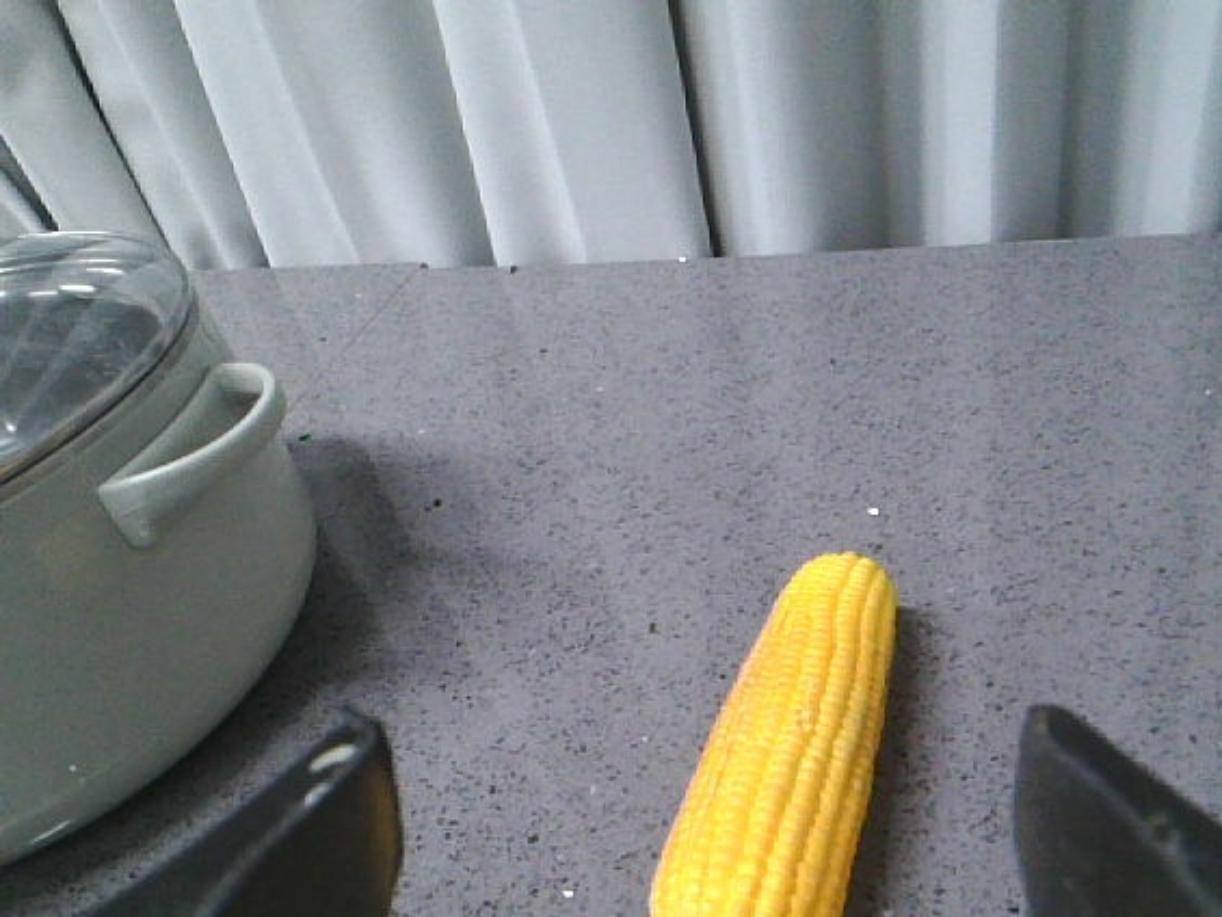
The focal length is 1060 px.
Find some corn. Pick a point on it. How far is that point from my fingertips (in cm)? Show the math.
Where the fingertips would meet: at (706, 783), depth ≈ 11.7 cm
Corn: at (747, 898), depth ≈ 26.5 cm
Ahead = object depth − fingertip depth = 26.5 − 11.7 = 14.8 cm
Right of the fingertips ≈ 1.1 cm
Down from the fingertips ≈ 6.9 cm
Straight-line distance = √(ahead² + right² + down²) = √(14.8² + 1.1² + 6.9²) = 16.4 cm
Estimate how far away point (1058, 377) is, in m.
0.499
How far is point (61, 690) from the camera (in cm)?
32.9
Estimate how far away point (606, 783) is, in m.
0.356
